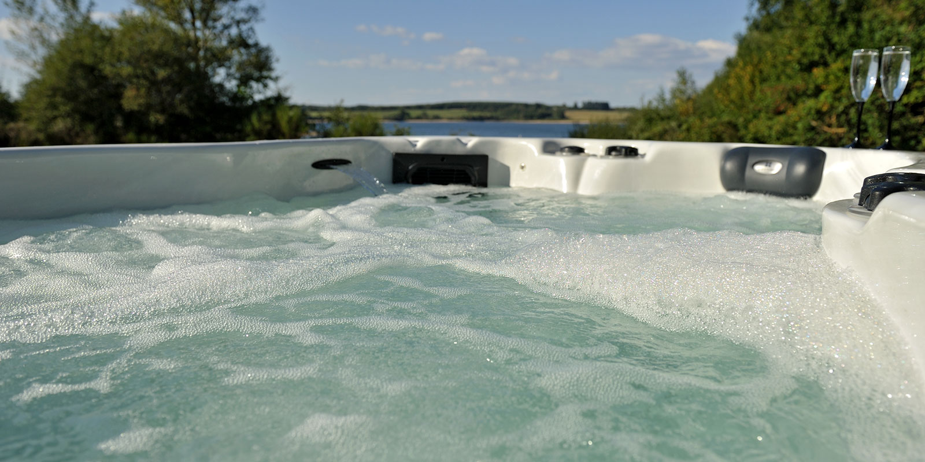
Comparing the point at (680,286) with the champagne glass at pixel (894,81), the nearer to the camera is the point at (680,286).
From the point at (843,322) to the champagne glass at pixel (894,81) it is 2.3 feet.
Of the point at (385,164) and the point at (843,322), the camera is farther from the point at (385,164).
